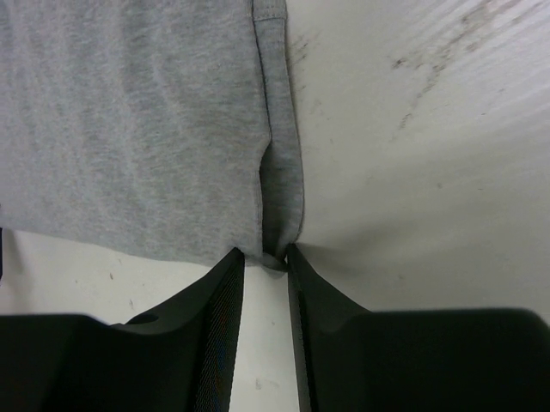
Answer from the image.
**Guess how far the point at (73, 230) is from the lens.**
The camera is 0.256m from the point at (73, 230).

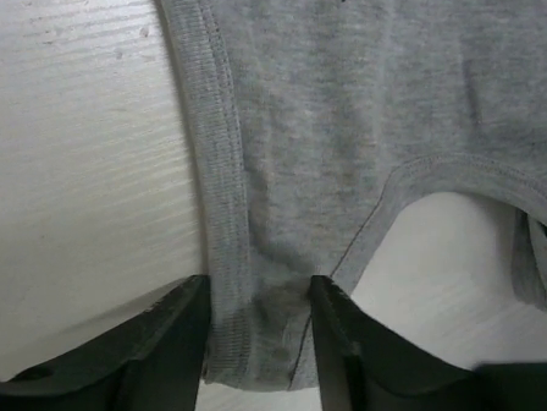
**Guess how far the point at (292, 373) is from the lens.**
The camera is 0.162m from the point at (292, 373).

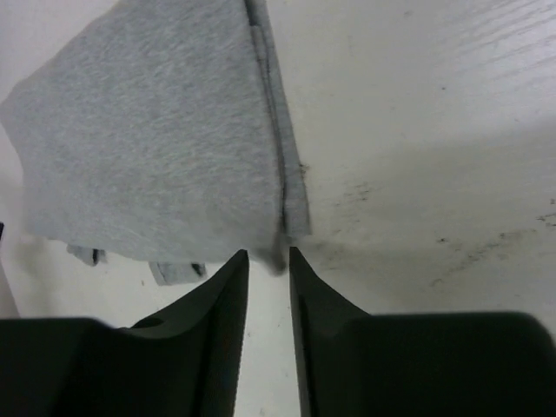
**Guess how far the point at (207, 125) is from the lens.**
The camera is 0.193m from the point at (207, 125).

